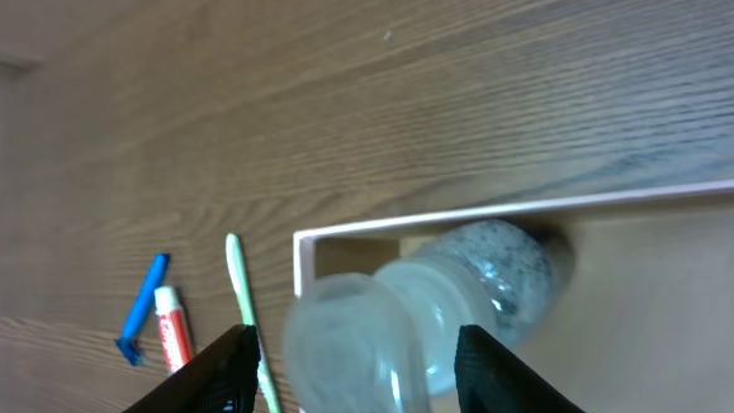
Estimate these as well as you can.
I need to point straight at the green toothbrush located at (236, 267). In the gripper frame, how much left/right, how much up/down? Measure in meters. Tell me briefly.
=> The gripper should go 0.09 meters left and 0.12 meters down.
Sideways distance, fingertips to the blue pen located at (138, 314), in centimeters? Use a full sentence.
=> In the left-right direction, the blue pen located at (138, 314) is displaced from the claw by 21 centimeters left.
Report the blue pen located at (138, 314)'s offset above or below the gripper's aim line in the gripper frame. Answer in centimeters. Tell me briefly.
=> Move 20 centimeters down.
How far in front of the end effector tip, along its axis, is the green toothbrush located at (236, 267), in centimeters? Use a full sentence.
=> Along where the gripper points, the separation between its tips and the green toothbrush located at (236, 267) is 21 centimeters.
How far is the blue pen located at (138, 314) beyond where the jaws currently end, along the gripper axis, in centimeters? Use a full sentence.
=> For the fingertips to be even with the blue pen located at (138, 314), the arm must advance 25 centimeters.
